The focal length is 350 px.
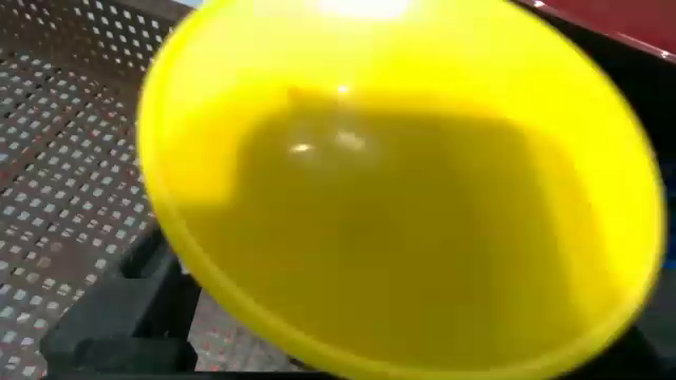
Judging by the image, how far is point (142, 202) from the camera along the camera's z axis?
0.243 m
